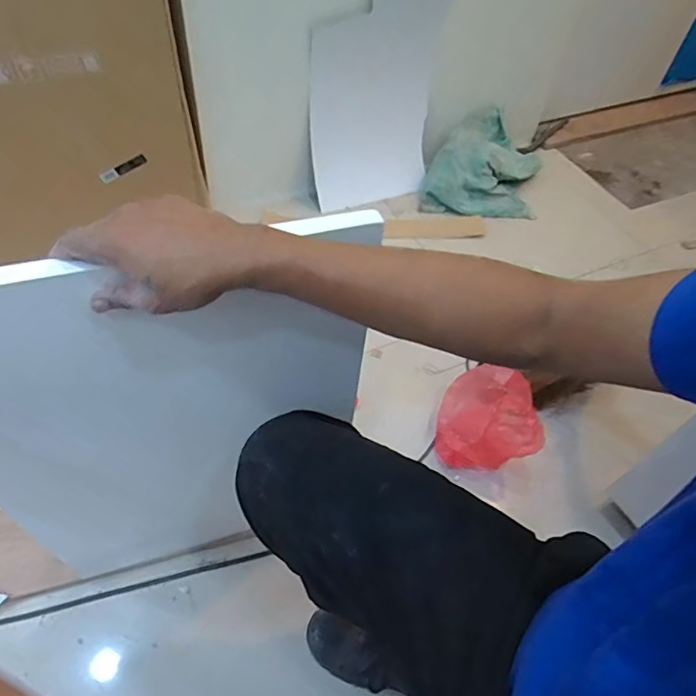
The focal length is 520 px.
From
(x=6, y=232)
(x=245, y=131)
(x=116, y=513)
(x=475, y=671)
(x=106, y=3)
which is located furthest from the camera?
(x=245, y=131)

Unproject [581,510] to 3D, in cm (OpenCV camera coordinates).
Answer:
(42.2, 29.5, 94.2)

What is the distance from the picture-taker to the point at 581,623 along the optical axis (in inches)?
13.15

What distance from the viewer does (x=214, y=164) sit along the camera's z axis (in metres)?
1.414

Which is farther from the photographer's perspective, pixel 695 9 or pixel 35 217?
pixel 695 9

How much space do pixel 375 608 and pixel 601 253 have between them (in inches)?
48.95

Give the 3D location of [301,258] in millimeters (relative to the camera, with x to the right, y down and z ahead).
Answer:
(-34, -64, 372)

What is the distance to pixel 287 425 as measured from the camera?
54.0cm

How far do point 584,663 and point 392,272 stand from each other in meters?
0.279

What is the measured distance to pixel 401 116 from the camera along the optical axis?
4.514 feet

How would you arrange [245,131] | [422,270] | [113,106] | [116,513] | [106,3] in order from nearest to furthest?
1. [422,270]
2. [116,513]
3. [106,3]
4. [113,106]
5. [245,131]

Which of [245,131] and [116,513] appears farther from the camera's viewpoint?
[245,131]

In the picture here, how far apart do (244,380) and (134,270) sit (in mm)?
229

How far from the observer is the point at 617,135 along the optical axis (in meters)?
1.732

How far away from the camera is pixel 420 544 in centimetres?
48.1

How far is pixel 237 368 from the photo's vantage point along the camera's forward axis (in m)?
0.550

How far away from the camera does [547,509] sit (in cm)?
95.6

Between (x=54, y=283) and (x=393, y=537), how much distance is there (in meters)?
0.361

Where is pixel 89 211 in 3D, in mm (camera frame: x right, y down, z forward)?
(-602, -316, 1195)

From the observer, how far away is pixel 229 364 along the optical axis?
0.540 meters

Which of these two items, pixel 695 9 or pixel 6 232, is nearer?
pixel 6 232

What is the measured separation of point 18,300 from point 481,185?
131.4 cm

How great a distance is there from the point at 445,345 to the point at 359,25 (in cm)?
102.4
